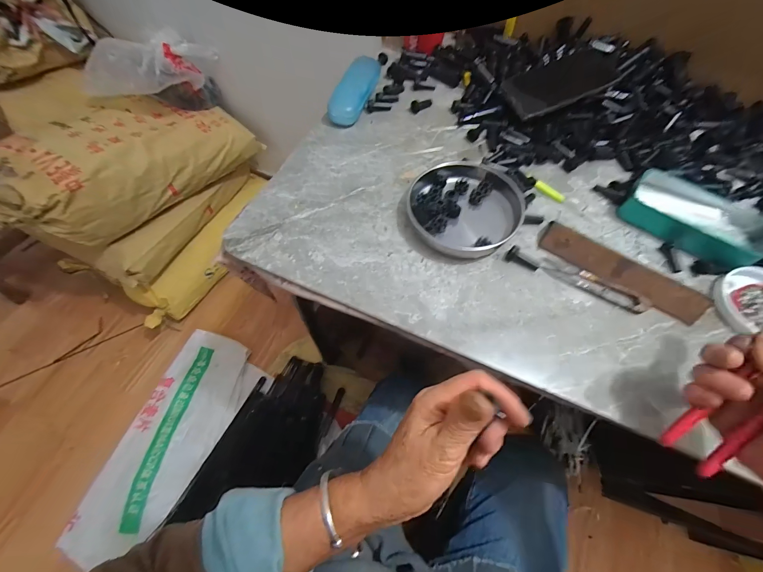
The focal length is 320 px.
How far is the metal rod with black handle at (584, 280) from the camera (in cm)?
37.4
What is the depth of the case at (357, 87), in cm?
51.2
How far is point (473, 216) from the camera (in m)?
0.395
